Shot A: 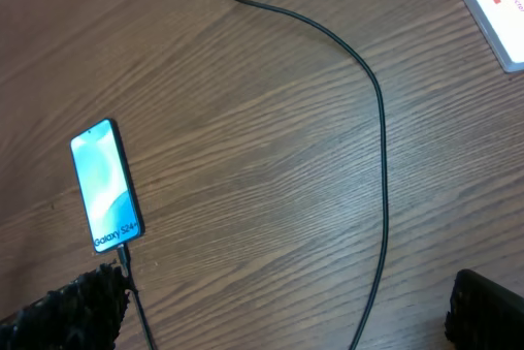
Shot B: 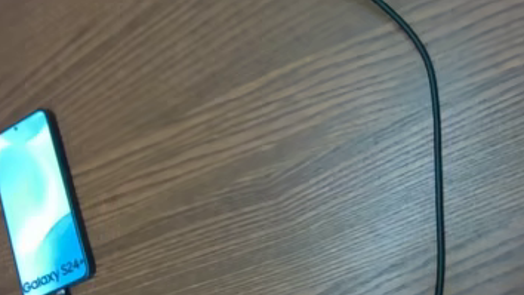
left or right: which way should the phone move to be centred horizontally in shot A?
right
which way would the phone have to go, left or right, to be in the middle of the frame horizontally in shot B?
right
